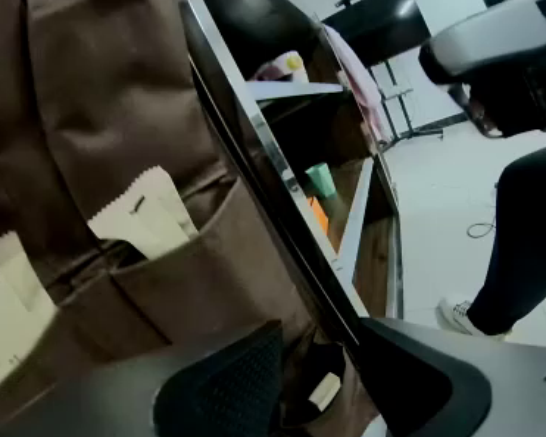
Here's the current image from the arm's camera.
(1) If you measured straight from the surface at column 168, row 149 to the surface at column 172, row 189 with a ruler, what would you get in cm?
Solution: 4.0 cm
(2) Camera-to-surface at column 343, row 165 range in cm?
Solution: 90.3 cm, roughly.
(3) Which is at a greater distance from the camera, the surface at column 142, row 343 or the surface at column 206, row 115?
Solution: It would be the surface at column 206, row 115.
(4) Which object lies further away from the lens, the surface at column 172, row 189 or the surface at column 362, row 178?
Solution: The surface at column 362, row 178 is deeper.
